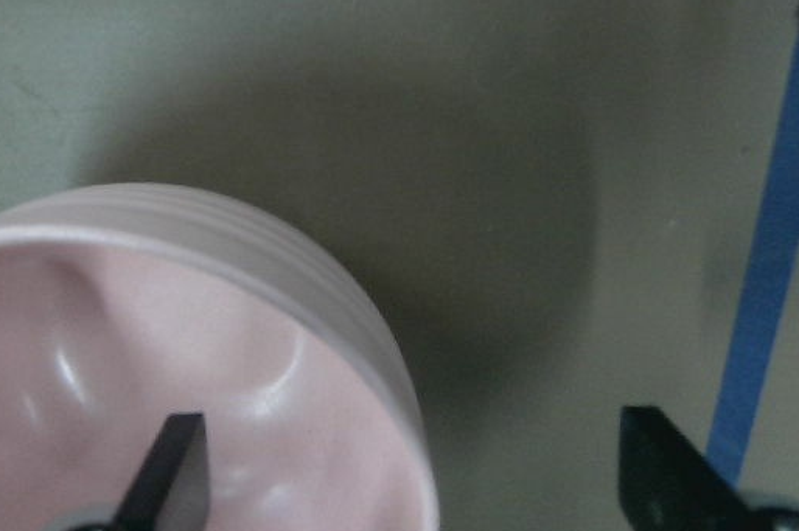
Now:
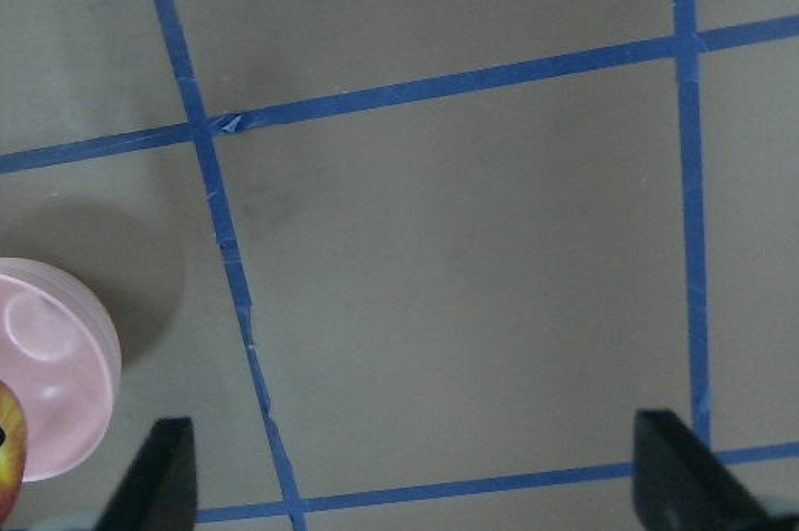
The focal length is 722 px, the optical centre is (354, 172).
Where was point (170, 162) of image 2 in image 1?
out of view
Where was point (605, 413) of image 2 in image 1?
out of view
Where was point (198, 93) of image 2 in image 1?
out of view
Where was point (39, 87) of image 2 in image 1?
out of view
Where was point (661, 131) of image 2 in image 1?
[736, 126]
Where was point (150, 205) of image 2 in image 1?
out of view
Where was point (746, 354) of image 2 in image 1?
out of view
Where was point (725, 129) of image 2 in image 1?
out of view
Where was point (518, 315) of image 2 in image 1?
hidden
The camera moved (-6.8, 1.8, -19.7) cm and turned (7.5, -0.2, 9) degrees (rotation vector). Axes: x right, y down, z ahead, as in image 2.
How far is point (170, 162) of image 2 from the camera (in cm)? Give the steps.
Same point in image 1: out of view, so can't triangulate
Estimated depth ≈ 36.9 cm
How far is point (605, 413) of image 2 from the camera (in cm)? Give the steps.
Same point in image 1: out of view, so can't triangulate
Estimated depth ≈ 40.0 cm
